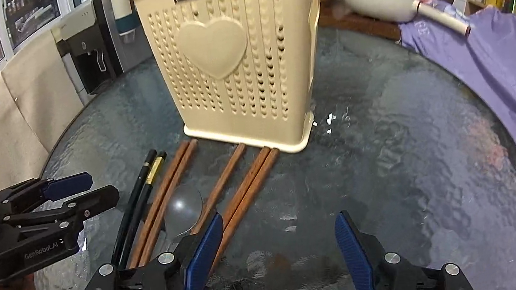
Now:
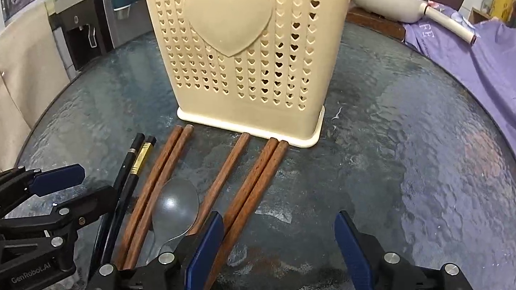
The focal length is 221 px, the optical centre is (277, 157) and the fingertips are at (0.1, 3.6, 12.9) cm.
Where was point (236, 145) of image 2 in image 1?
[234, 154]
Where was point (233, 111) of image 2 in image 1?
[230, 125]
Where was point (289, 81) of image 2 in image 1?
[271, 96]
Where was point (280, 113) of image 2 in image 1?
[269, 124]
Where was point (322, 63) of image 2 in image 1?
[296, 79]
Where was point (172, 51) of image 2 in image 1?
[173, 78]
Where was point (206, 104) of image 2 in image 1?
[206, 120]
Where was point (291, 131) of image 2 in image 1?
[281, 138]
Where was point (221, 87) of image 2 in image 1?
[217, 105]
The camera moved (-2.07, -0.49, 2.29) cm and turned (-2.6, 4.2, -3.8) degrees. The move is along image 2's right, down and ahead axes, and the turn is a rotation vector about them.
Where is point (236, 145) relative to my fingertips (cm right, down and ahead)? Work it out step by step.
Same point in image 1: (234, 154)
Lens distortion: small
Corrected for the turn = (234, 154) rotated by (2.6, -4.2, 3.8) degrees = (217, 140)
Disparity in x = 217 - 236 = -19 px
Pixels from centre = 217 - 277 = -60 px
Depth = (focal length * move right - pixels from centre * move ahead) / disparity = (221 * (-2.07) - (-60) * 2.29) / (-19) = (-457.47 - (-137.4)) / (-19) = -320.07 / (-19) = 16.8 cm
Right of the camera = (x - centre x) * depth / focal length = (236 - 277) * 16.8 / 221 = -3.1 cm
Down from the camera = (y - centre y) * depth / focal length = (145 - 157) * 16.8 / 221 = -0.9 cm
Offset = (right, down, depth) - fingertips = (-3.1, -0.9, 16.8) - (0.1, 3.6, 12.9) = (-3.2, -4.5, 3.9) cm
Between the fingers? no
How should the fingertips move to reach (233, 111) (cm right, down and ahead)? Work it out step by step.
Same point in image 1: (230, 125)
Lens distortion: small
Corrected for the turn = (230, 125) rotated by (2.6, -4.2, 3.8) degrees = (215, 110)
Disparity in x = 215 - 233 = -18 px
Pixels from centre = 215 - 277 = -62 px
Depth = (focal length * move right - pixels from centre * move ahead) / disparity = (221 * (-2.07) - (-62) * 2.29) / (-18) = (-457.47 - (-141.98)) / (-18) = -315.49 / (-18) = 17.5 cm
Right of the camera = (x - centre x) * depth / focal length = (233 - 277) * 17.5 / 221 = -3.5 cm
Down from the camera = (y - centre y) * depth / focal length = (111 - 157) * 17.5 / 221 = -3.6 cm
Offset = (right, down, depth) - fingertips = (-3.5, -3.6, 17.5) - (0.1, 3.6, 12.9) = (-3.6, -7.2, 4.6) cm
Between the fingers? no
